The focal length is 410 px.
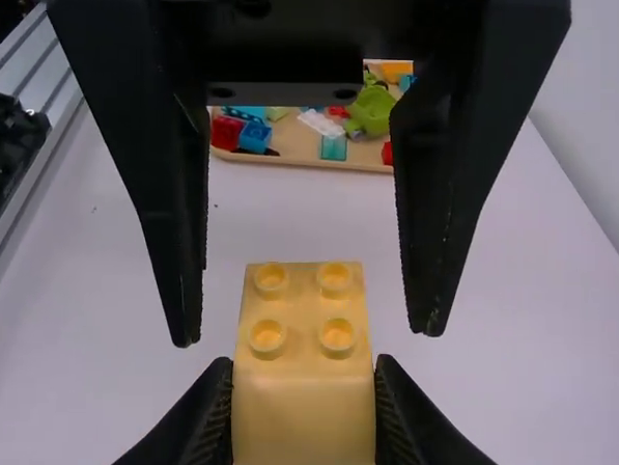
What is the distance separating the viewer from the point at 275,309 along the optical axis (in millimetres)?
100

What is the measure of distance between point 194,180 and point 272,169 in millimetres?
385

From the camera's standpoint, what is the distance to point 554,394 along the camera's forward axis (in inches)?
14.39

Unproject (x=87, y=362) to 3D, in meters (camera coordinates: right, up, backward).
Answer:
(-0.178, -0.105, -0.322)

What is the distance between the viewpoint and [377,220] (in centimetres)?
46.9

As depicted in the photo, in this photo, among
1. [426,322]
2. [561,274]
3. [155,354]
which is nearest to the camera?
[426,322]

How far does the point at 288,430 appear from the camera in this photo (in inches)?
3.41

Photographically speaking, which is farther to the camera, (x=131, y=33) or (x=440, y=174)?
(x=440, y=174)

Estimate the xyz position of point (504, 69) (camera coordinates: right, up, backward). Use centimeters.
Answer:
(4.0, 3.3, -8.3)

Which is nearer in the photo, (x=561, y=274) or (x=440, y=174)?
(x=440, y=174)

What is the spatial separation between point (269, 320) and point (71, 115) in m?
0.498

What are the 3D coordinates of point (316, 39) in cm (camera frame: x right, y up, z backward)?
(0.2, 5.1, -10.6)

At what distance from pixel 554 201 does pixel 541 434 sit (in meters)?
0.318

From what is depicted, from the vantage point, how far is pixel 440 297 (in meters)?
0.101

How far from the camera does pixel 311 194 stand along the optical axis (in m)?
0.480

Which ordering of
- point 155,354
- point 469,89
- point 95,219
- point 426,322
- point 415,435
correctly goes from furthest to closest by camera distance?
1. point 95,219
2. point 155,354
3. point 426,322
4. point 469,89
5. point 415,435

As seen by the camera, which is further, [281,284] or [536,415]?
[536,415]

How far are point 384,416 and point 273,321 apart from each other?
0.103 ft

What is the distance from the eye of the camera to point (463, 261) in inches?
3.85

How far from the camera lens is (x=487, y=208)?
20.17 inches

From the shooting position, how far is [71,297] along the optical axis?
0.354 m

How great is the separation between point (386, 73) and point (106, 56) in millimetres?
645
